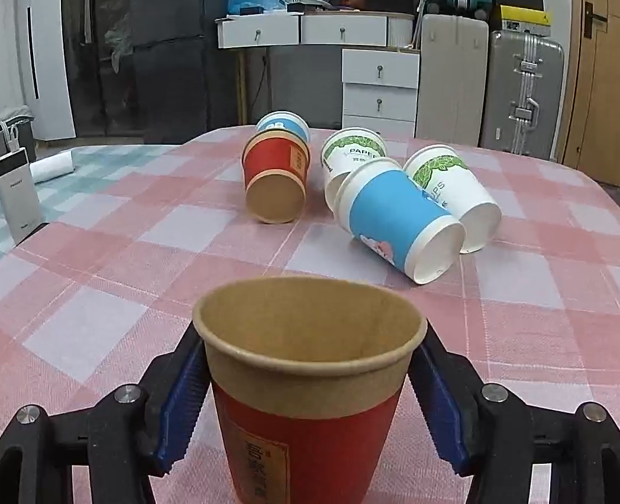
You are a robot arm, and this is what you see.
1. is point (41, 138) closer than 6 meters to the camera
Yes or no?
yes
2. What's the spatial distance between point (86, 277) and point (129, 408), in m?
around 0.24 meters
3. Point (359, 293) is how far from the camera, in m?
around 0.13 meters
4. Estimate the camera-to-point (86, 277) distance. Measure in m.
around 0.27 meters
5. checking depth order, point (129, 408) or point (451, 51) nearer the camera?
point (129, 408)
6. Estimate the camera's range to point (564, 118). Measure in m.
around 1.59 meters
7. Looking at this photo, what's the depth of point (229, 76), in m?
around 1.96 meters
